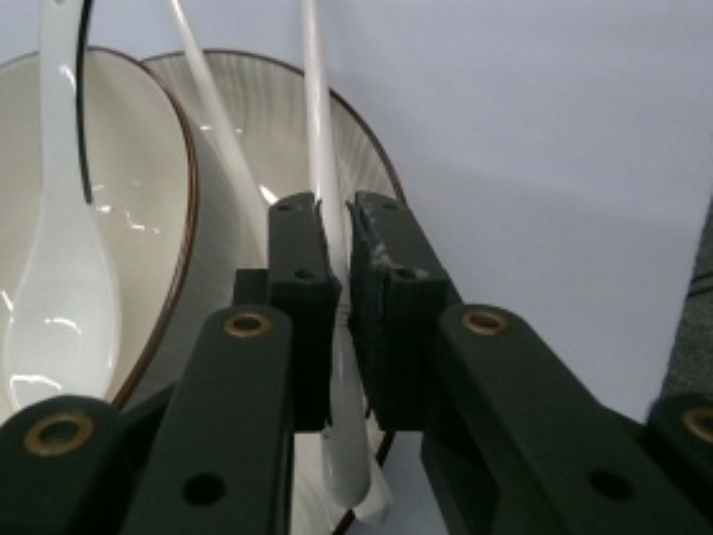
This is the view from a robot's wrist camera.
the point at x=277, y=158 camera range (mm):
179
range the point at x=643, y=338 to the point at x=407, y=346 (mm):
83
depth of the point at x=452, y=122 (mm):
177
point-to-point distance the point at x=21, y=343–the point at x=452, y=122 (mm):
147
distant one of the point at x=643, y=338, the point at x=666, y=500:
point at x=643, y=338
